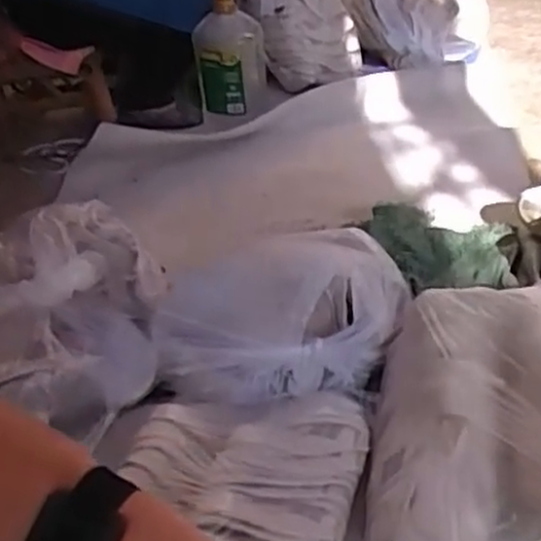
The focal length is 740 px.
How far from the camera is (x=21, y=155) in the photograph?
1.762 metres

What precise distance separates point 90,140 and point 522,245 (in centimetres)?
99.4

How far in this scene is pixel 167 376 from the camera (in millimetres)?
1044

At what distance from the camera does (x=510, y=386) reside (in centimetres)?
90.2

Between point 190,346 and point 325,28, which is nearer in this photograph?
point 190,346

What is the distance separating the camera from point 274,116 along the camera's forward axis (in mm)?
1803

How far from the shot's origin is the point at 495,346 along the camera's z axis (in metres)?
0.932

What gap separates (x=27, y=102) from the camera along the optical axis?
5.769ft

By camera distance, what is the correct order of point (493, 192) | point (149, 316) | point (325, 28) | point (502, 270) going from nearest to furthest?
point (149, 316), point (502, 270), point (493, 192), point (325, 28)

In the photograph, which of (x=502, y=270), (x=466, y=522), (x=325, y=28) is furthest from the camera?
(x=325, y=28)

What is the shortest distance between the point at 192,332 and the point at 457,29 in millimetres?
1434

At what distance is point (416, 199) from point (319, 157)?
0.273 meters

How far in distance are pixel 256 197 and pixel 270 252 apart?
61.2 cm

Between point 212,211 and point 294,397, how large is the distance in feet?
2.429

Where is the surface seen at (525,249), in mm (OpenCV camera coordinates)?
(448, -37, 1289)

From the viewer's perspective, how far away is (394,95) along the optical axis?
1874mm

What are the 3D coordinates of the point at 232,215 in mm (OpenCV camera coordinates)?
(-85, -123, 1653)

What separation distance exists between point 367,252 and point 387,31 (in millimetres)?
1174

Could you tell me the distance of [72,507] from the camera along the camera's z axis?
34.4cm

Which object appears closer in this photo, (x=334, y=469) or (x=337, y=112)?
(x=334, y=469)

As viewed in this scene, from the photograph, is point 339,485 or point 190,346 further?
point 190,346

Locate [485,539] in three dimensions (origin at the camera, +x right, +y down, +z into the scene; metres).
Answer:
(0.241, 0.299, 0.862)

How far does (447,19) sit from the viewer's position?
1995 mm
